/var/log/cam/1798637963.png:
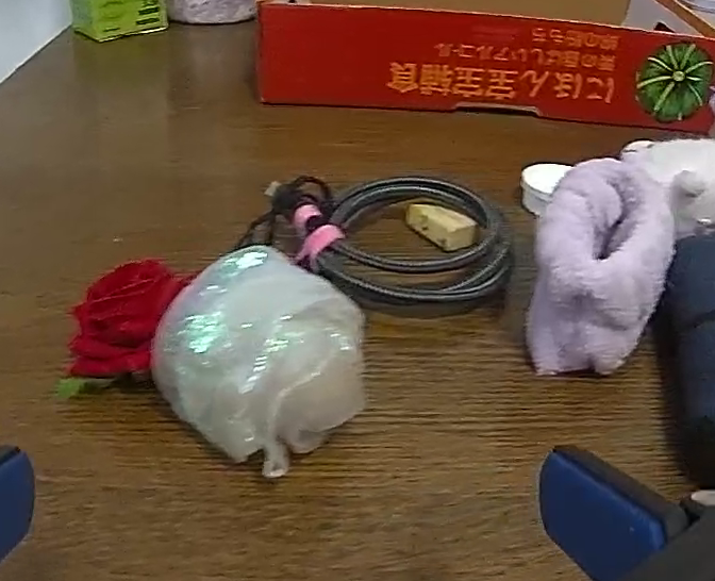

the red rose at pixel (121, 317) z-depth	263 millimetres
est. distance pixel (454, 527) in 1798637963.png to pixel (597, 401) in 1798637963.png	82 millimetres
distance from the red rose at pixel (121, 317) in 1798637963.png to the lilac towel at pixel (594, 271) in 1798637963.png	161 millimetres
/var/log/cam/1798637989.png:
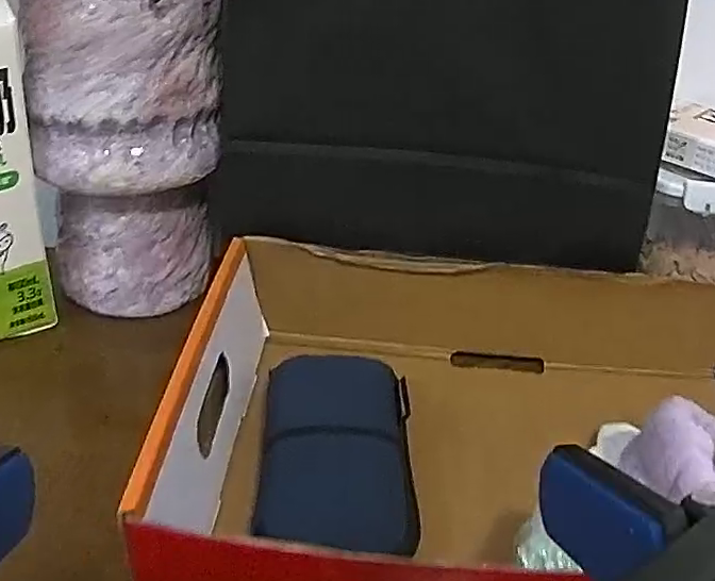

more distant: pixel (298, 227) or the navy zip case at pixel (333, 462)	pixel (298, 227)
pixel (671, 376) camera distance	480 millimetres
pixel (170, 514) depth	300 millimetres
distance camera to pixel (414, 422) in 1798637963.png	266 millimetres
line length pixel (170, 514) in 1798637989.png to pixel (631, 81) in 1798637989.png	320 millimetres
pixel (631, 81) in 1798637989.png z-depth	407 millimetres
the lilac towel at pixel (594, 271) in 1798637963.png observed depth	261 millimetres
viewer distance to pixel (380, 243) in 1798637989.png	462 millimetres
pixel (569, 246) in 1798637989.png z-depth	458 millimetres
